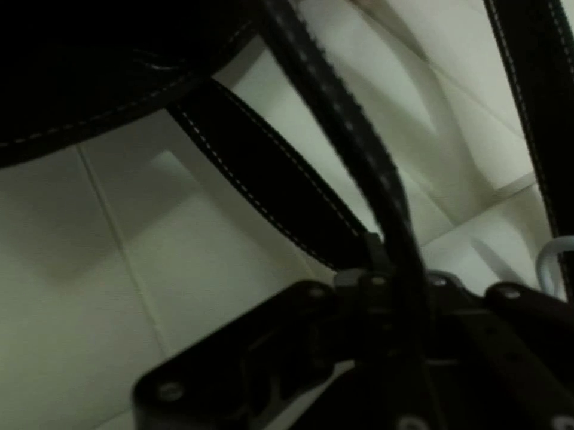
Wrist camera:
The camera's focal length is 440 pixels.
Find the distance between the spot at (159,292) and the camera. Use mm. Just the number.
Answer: 235
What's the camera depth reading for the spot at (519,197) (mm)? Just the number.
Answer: 261
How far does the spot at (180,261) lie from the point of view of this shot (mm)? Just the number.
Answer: 246
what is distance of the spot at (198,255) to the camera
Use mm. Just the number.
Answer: 248
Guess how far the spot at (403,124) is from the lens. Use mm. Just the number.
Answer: 307
